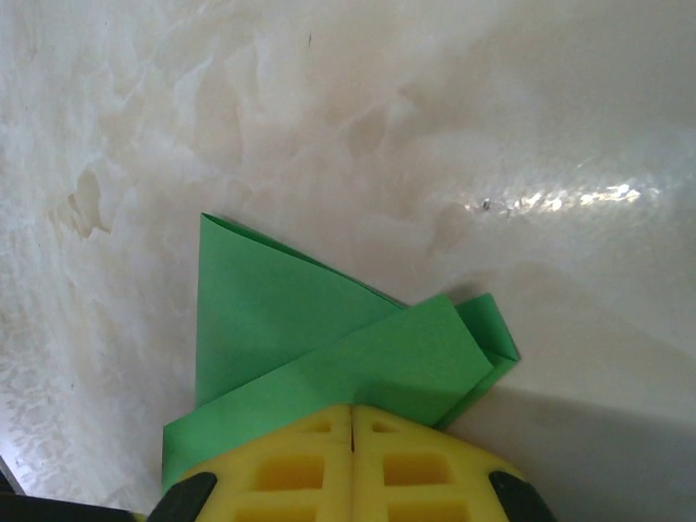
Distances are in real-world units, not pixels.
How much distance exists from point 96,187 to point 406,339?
0.495ft

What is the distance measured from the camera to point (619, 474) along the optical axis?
6.1 centimetres

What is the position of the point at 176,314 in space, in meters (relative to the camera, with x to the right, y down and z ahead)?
(-0.057, 0.016, 0.143)

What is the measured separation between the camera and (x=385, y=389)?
85mm

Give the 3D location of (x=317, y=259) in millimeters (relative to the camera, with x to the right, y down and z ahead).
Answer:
(-7, -1, 94)

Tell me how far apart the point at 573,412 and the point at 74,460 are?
1.046 feet

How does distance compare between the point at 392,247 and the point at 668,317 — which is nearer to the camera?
the point at 668,317

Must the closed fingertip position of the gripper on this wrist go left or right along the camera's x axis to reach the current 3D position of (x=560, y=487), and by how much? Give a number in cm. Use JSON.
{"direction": "right", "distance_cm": 3.3}

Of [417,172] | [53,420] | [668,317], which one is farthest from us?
[53,420]

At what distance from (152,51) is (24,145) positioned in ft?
0.504

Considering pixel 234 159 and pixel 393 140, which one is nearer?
pixel 393 140

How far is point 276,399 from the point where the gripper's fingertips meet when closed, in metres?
0.025

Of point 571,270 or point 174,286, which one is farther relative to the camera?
point 174,286

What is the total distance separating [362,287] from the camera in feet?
0.281

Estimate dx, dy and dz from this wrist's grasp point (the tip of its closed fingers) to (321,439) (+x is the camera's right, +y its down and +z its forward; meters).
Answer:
(-0.005, -0.005, -0.019)

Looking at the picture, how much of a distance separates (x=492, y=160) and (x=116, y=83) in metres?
0.135

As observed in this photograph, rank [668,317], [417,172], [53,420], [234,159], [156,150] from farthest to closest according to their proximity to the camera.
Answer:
[53,420] > [156,150] > [234,159] > [417,172] > [668,317]

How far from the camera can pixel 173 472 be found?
0.156 m

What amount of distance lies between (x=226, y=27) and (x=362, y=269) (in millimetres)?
67

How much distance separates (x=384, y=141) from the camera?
77mm

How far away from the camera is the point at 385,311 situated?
0.083 metres

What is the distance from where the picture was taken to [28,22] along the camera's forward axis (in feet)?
0.616

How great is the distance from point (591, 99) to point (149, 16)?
0.400 ft

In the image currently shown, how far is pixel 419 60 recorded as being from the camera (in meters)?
0.070

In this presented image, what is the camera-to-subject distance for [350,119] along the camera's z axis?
8.1 centimetres

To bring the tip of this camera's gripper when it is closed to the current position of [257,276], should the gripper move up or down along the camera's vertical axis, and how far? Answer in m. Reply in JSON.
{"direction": "up", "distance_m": 0.033}

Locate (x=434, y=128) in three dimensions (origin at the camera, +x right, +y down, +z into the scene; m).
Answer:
(0.014, -0.023, 0.070)
